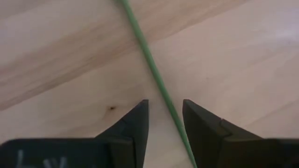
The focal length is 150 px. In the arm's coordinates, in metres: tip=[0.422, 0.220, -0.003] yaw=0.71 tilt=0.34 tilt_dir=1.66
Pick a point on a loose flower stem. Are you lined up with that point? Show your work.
Loose flower stem: pixel (153, 68)
Spot straight below the gripper: (162, 107)
Error right in the image ~ -0.007 m
Error up in the image ~ 0.029 m
Image right, in the arm's axes = (cos(yaw), sin(yaw)) = (cos(0.71), sin(0.71)) = (0.758, 0.652)
Image up, in the arm's axes = (-sin(yaw), cos(yaw)) = (-0.652, 0.758)
Move = error right * image right + error up * image up = -0.007 * (0.758, 0.652) + 0.029 * (-0.652, 0.758) = (-0.024, 0.017) m
Goal = tip + move = (0.422, 0.220) + (-0.024, 0.017) = (0.398, 0.237) m
Length of the move = sqrt((-0.024)**2 + 0.017**2) = 0.029 m
Lined up (within 0.02 m)? 0.029 >= 0.02, so no
